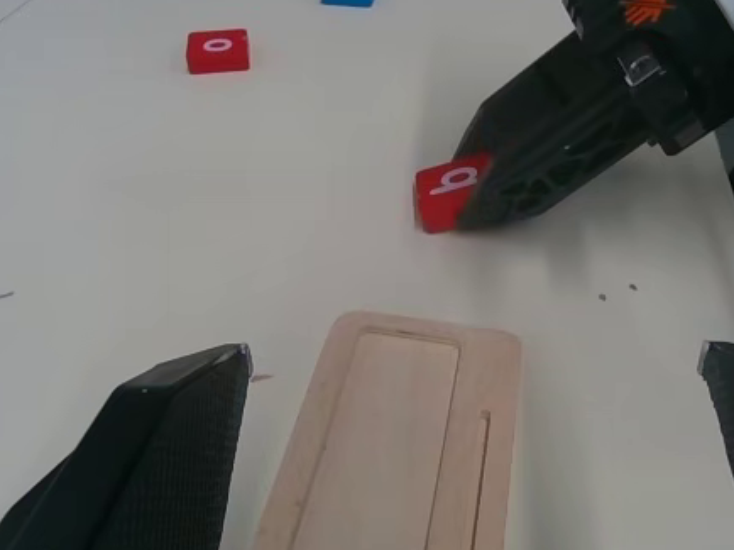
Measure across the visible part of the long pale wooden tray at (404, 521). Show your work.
Real size ≈ 5.9 cm
Opposite edges: (266, 508), (502, 531)
Apparent size = √((502 − 266)² + (531 − 508)²) = 237 px
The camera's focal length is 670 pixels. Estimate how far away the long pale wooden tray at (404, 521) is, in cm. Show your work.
Depth = focal length × real size ÷ apparent size = 670 × 5.9 ÷ 237 = 16.7 cm
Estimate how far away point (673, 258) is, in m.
0.24
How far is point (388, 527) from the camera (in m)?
0.17
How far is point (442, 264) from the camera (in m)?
0.24
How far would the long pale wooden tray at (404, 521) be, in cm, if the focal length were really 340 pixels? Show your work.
Depth = focal length × real size ÷ apparent size = 340 × 5.9 ÷ 237 = 8.5 cm
